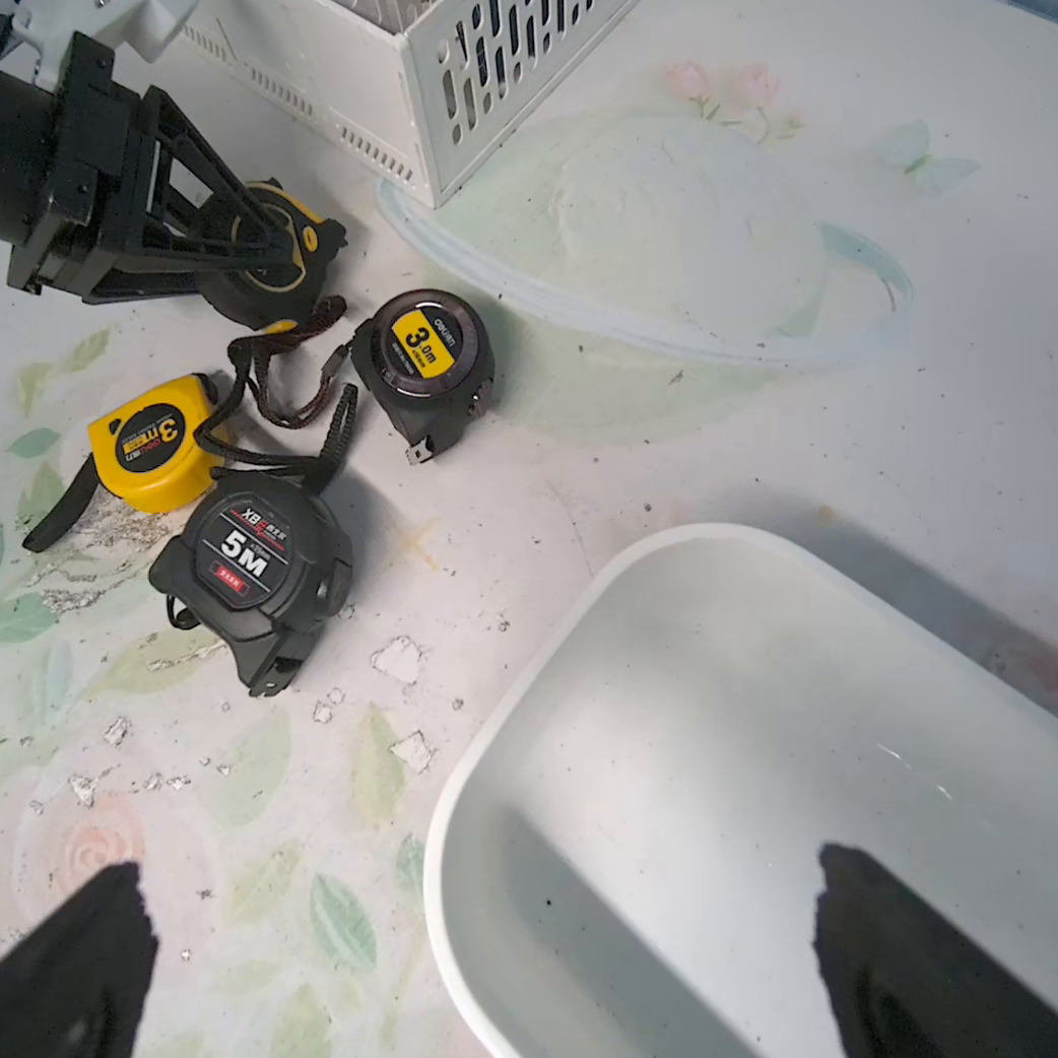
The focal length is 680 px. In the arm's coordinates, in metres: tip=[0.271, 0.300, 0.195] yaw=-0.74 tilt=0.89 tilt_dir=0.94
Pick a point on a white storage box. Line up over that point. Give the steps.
White storage box: at (410, 67)
Where the gripper would land: (529, 835)
Error right in the image ≈ -0.038 m
Error up in the image ≈ 0.292 m
Image right, in the arm's axes = (cos(yaw), sin(yaw)) = (cos(-0.74), sin(-0.74)) = (0.738, -0.674)
Image up, in the arm's axes = (-sin(yaw), cos(yaw)) = (0.674, 0.738)
Move = error right * image right + error up * image up = -0.038 * (0.738, -0.674) + 0.292 * (0.674, 0.738) = (0.169, 0.241) m
New position = tip + move = (0.271, 0.300) + (0.169, 0.241) = (0.440, 0.541) m
Distance to move = sqrt(0.169^2 + 0.241^2) = 0.294 m
Lined up before the move (within 0.02 m)? 0.294 >= 0.02, so no
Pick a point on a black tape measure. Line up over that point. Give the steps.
Black tape measure: at (424, 358)
Where the gripper would land: (529, 835)
Error right in the image ≈ -0.037 m
Error up in the image ≈ 0.178 m
Image right, in the arm's axes = (cos(yaw), sin(yaw)) = (cos(-0.74), sin(-0.74)) = (0.738, -0.674)
Image up, in the arm's axes = (-sin(yaw), cos(yaw)) = (0.674, 0.738)
Move = error right * image right + error up * image up = -0.037 * (0.738, -0.674) + 0.178 * (0.674, 0.738) = (0.093, 0.156) m
New position = tip + move = (0.271, 0.300) + (0.093, 0.156) = (0.364, 0.456) m
Distance to move = sqrt(0.093^2 + 0.156^2) = 0.182 m
Lined up before the move (within 0.02 m)? 0.182 >= 0.02, so no
